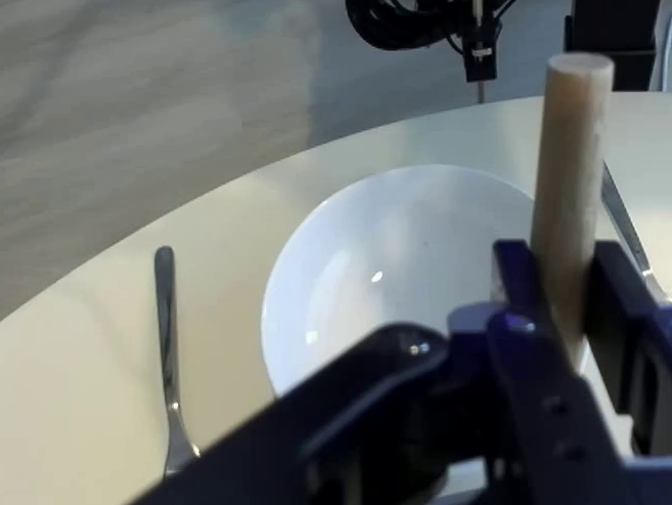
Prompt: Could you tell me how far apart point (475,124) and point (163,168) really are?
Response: 109.3 cm

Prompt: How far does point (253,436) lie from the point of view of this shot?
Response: 10.2 cm

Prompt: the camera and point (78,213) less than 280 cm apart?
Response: Yes

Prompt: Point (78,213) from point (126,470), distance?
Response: 113.0 cm

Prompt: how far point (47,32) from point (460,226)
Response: 157.9 cm

